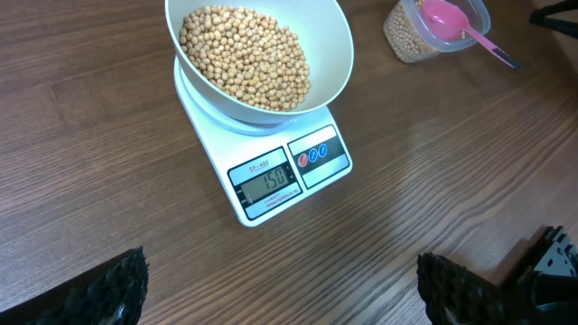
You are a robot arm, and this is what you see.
Q1. Is the scale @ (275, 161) less than 10 cm away from the gripper tips or not?
A1. no

Q2. Tell me if the bowl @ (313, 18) is further right than the fingers.
A2. yes

Q3. How far is it, along the gripper's heading, from the fingertips to the bowl? Answer in a sentence.
A3. Measured along the approach axis, the fingertips are short of the bowl by 26.8 cm.

